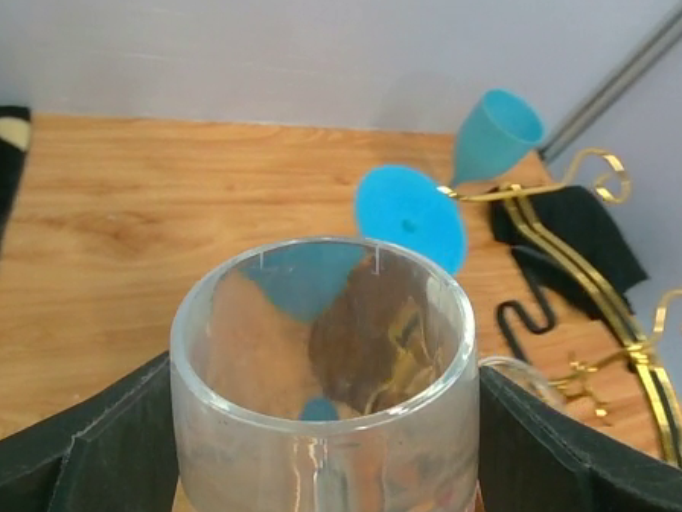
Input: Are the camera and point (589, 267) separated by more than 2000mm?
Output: No.
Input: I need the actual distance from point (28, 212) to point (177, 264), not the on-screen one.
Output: Approximately 142mm.
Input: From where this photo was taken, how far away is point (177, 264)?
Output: Approximately 581mm.
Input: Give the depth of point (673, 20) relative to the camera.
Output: Approximately 834mm.
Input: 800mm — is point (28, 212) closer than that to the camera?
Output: Yes.
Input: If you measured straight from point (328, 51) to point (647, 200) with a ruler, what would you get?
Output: Approximately 537mm.
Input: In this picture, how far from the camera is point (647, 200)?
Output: Approximately 893mm.
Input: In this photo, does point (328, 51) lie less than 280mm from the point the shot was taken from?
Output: No.
